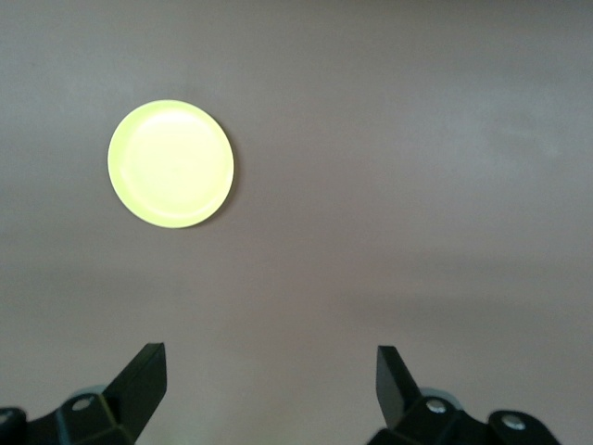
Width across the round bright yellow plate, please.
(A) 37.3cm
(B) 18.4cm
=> B
